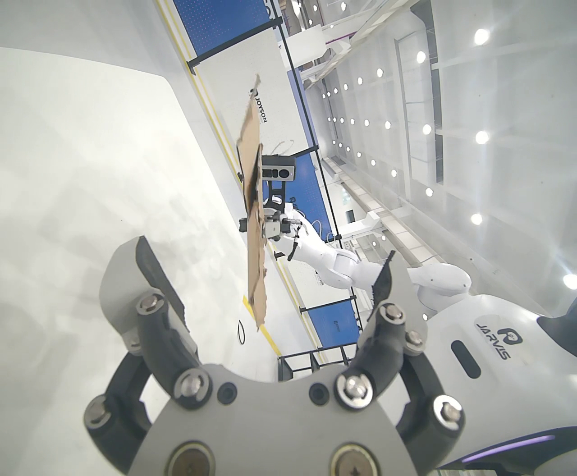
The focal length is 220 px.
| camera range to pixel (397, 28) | 3.75 m |
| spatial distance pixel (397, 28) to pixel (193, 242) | 5.79 m |
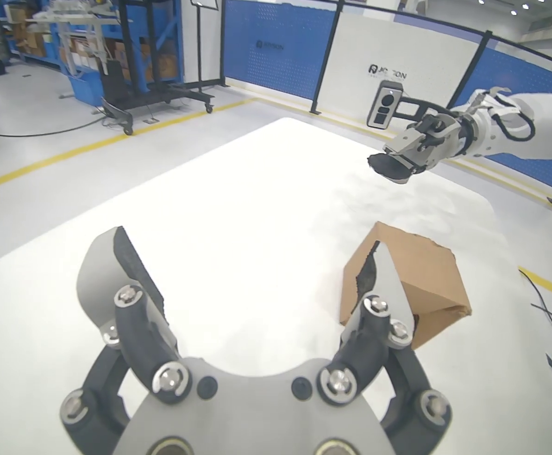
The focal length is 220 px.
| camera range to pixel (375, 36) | 2.29 m |
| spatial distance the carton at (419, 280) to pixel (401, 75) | 3.01 m |
